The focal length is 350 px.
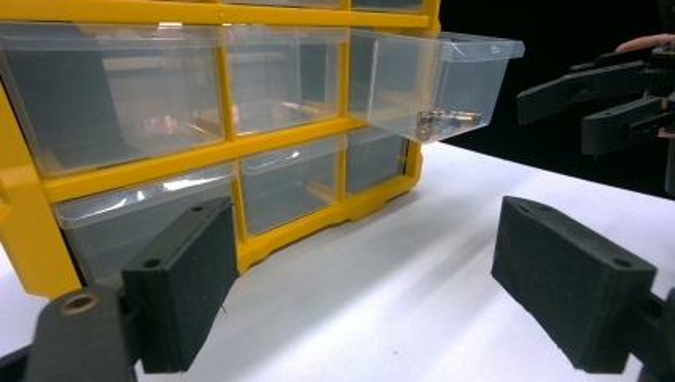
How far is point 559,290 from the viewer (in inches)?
3.13

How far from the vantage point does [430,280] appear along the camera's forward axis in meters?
0.309

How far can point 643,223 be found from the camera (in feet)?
1.360

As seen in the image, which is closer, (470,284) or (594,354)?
(594,354)

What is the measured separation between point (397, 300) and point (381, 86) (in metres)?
0.184

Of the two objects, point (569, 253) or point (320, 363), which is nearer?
point (569, 253)

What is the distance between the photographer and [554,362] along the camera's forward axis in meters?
0.236

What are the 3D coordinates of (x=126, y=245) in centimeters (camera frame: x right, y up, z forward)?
(-14.9, -3.9, 24.3)

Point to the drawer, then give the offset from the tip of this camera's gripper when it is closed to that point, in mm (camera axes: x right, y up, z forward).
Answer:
(433, 88), offset (64, 86, 150)

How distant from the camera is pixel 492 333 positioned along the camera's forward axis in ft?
0.842

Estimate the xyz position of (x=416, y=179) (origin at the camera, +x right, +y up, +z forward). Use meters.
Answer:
(0.103, 0.016, 0.454)

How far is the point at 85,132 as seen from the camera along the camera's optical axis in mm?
201

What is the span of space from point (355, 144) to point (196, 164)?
0.537 ft

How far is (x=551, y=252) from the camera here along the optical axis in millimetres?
82

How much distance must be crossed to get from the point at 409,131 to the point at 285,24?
129 mm

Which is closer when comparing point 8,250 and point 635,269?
point 635,269

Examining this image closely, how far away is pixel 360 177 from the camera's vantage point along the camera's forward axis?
397 mm

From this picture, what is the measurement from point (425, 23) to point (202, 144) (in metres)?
0.269
